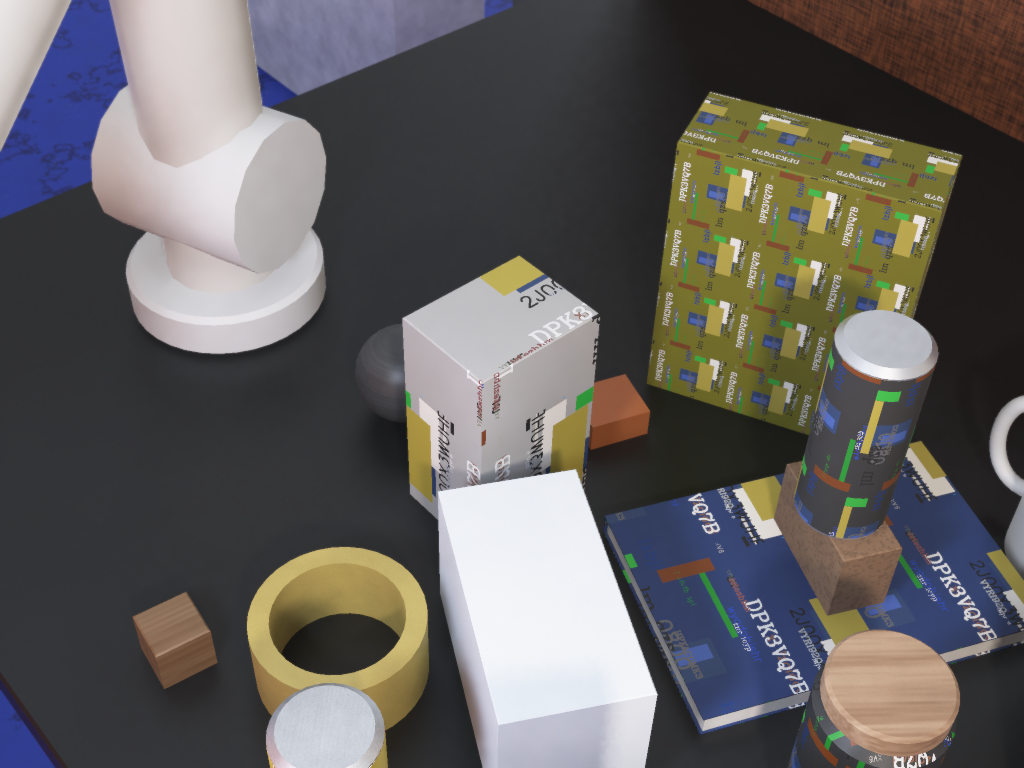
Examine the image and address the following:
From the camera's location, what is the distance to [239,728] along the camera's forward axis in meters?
0.758

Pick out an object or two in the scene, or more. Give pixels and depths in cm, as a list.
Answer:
- jar [878, 706]: 62.4 cm
- can [864, 422]: 70.9 cm

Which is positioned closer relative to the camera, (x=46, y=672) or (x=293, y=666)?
(x=293, y=666)

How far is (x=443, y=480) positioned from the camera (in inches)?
32.90

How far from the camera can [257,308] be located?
960mm

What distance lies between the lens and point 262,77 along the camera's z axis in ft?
9.405

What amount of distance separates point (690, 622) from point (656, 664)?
0.032m

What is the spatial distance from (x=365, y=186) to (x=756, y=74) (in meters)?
0.396

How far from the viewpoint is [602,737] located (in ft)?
2.253

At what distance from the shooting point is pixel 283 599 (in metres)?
0.775

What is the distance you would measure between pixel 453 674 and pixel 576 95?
0.626 m

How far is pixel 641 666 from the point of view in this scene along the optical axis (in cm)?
68.1

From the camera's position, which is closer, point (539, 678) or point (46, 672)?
point (539, 678)

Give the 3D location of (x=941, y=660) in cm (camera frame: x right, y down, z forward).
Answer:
(20.3, 13.1, 64.3)

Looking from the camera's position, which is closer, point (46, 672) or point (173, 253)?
point (46, 672)

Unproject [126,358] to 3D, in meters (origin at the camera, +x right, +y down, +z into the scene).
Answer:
(-0.275, -0.018, 0.971)

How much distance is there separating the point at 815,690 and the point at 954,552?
0.761 feet

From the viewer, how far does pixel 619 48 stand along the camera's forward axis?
50.93 inches
